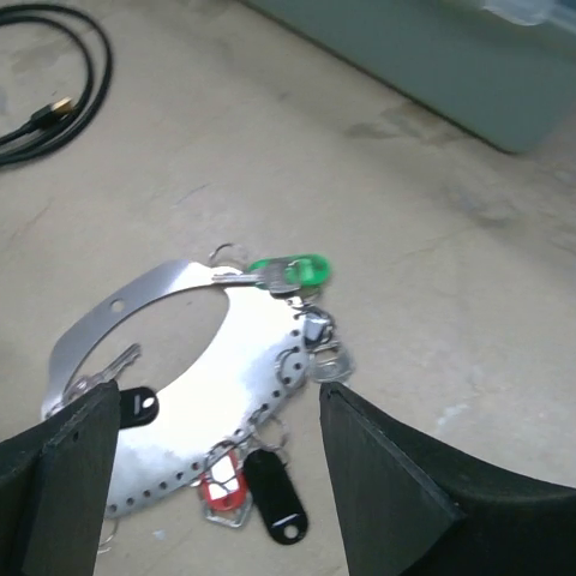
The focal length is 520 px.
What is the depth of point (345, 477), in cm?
11.8
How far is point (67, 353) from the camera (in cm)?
31.0
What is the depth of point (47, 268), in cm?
33.5
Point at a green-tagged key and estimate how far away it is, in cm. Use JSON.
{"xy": [307, 273], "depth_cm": 30.9}
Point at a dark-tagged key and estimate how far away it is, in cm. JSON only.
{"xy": [275, 498], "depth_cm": 26.3}
